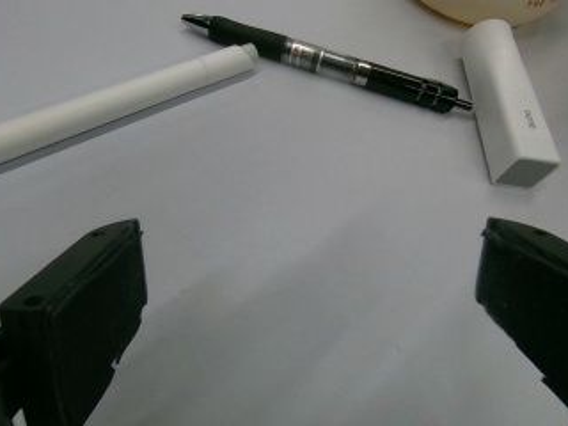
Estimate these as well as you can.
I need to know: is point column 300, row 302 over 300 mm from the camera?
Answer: No.
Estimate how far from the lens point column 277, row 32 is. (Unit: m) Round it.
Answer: About 0.21 m.
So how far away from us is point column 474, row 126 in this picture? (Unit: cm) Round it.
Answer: About 19 cm.
